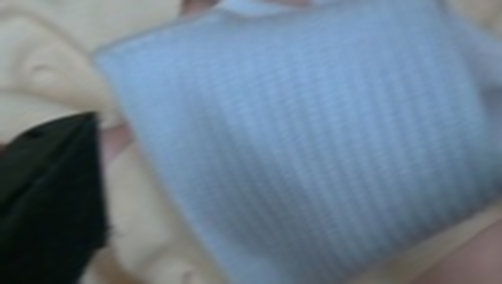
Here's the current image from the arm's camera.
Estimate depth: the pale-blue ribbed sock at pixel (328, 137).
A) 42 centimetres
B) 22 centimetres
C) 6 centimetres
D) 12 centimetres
D
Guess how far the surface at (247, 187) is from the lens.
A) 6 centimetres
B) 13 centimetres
B
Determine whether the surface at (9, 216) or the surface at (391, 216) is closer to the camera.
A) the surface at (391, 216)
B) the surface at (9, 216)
B
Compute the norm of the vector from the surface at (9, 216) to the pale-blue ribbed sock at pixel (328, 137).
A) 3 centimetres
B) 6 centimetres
B
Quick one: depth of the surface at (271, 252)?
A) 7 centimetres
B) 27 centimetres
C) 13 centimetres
C
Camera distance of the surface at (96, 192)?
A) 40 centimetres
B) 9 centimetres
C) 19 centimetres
B
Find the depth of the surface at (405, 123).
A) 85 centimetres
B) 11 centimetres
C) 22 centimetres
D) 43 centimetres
B
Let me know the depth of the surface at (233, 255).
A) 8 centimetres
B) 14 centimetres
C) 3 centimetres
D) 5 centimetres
B
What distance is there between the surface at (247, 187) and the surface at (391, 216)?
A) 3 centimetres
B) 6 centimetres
A
